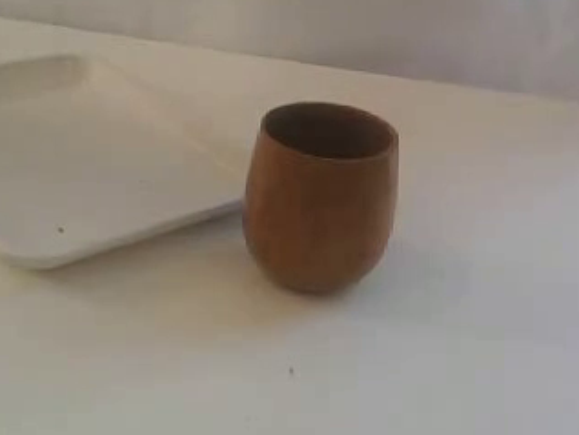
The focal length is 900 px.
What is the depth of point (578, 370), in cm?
41.5
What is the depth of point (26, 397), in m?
0.36
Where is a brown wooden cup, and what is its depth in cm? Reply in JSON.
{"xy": [321, 181], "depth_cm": 39.7}
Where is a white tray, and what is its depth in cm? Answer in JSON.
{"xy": [55, 155], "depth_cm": 54.1}
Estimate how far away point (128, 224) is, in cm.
48.3
